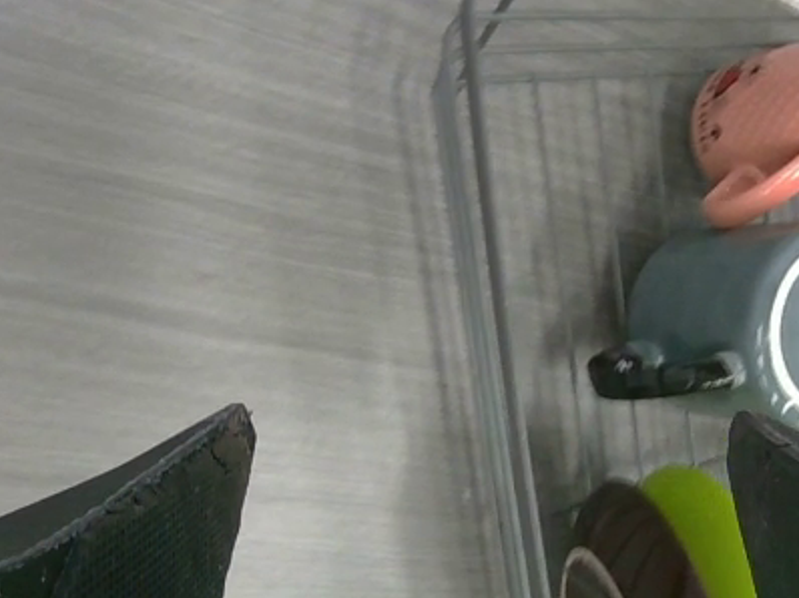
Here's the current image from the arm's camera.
what sideways move puts the gripper in line with the dark grey mug near 779,320?
Answer: Right 10.1 centimetres.
Quick one: fingertip distance to the pink mug near 797,117?
Answer: ~23.1 centimetres.
Along the approach axis only, how far from the fingertips to the dark grey mug near 779,320?
Answer: ~10.6 centimetres.
